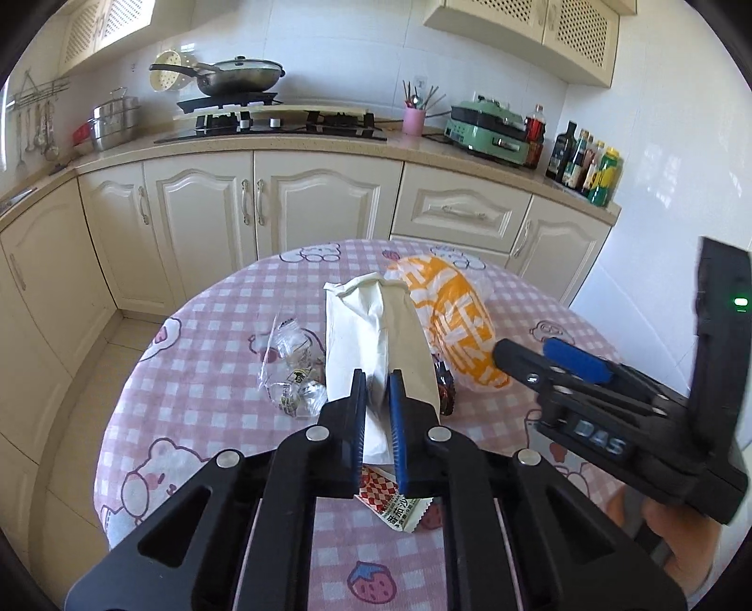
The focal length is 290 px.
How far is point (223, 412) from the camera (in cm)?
18.5
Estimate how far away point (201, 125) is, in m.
0.793
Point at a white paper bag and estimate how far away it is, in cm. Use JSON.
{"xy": [374, 332], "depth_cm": 12.3}
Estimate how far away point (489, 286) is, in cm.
36.0
